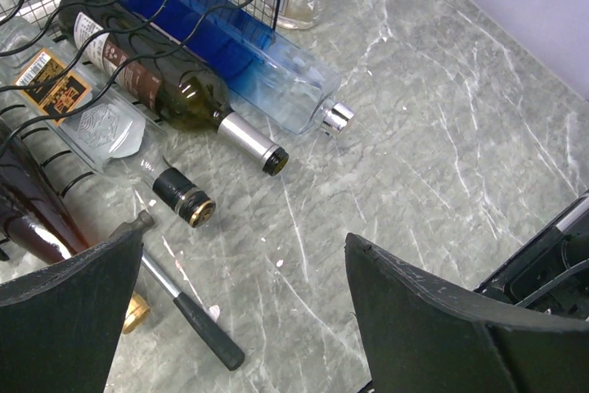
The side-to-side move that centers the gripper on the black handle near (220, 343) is 2.6 centimeters to the left.
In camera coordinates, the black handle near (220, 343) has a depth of 30.5 centimeters.
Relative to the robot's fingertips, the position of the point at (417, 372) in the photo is lower.
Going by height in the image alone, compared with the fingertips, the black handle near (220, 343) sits lower.
